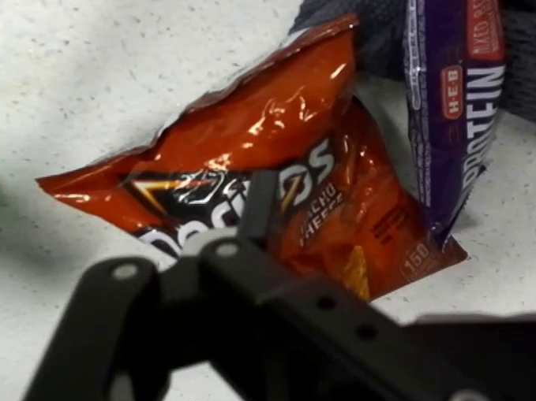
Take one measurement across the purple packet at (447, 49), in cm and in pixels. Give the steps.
Real size ≈ 3.3 cm
Opposite edges: (404, 48), (505, 51)
Size in pixels = √((505 − 404)² + (51 − 48)²) = 101 px
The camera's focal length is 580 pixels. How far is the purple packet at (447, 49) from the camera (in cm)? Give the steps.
Distance = focal length × real size ÷ size in pixels = 580 × 3.3 ÷ 101 = 19.0 cm
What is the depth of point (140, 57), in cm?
24.1
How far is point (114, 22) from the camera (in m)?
0.232
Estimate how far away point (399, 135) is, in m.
0.257
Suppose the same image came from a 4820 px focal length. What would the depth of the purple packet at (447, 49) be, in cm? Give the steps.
Distance = focal length × real size ÷ size in pixels = 4820 × 3.3 ÷ 101 = 157.5 cm
